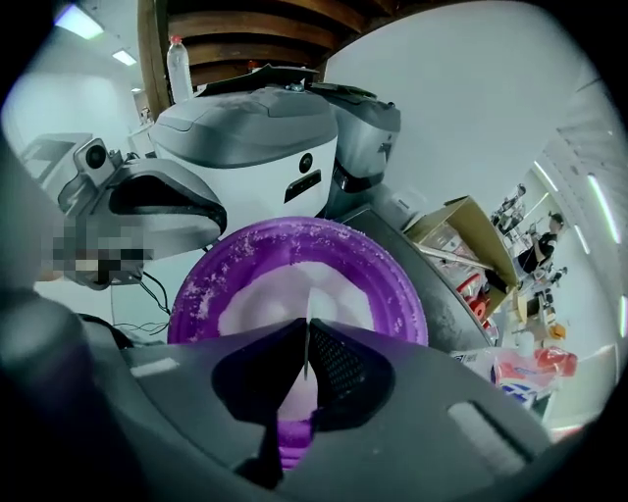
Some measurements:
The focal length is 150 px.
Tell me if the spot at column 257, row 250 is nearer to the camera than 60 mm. no
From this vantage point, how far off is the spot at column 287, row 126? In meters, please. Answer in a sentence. The z-distance from the camera to the spot at column 287, row 126 is 0.245 m.
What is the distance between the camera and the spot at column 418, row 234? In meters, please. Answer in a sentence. The depth of the spot at column 418, row 234 is 0.558 m.
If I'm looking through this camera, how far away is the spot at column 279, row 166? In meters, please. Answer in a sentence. From where the picture was taken, the spot at column 279, row 166 is about 0.289 m away.
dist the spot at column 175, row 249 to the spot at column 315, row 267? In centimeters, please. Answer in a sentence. From the spot at column 175, row 249 to the spot at column 315, row 267 it is 12.7 cm.
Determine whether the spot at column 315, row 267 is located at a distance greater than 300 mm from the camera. no
